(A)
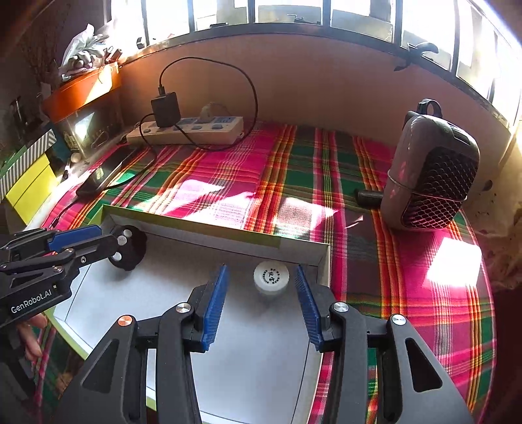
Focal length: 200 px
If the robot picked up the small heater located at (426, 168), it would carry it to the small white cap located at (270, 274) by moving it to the left in the frame.
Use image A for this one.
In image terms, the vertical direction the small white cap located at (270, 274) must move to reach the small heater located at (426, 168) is up.
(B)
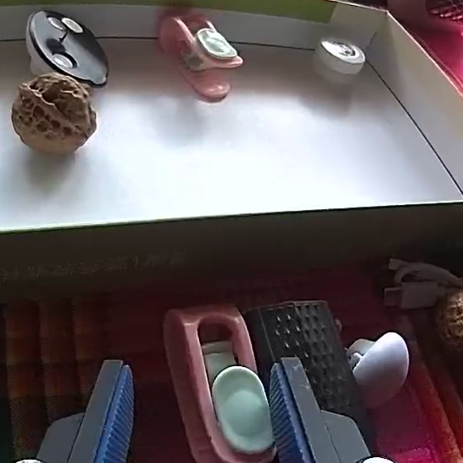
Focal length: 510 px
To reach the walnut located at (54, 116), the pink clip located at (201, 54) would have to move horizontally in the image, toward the left.
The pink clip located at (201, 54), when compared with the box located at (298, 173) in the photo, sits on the left.
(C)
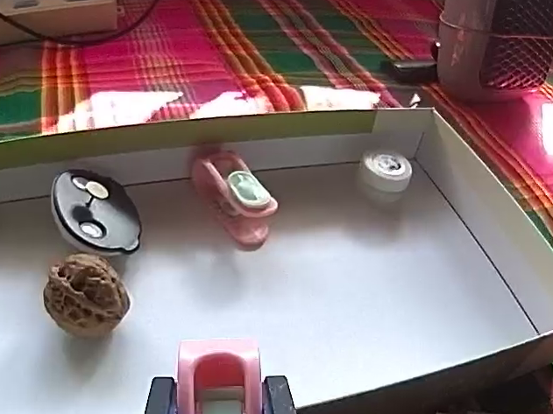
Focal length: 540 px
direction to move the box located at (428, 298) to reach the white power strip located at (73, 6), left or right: left
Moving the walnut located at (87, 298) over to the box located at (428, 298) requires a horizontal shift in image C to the right.
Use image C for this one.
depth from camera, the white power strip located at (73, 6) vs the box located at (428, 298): farther
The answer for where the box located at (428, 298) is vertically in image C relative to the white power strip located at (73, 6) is down.
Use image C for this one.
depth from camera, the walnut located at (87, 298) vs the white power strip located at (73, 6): closer
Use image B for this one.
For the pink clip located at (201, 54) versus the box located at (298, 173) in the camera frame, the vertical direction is up.
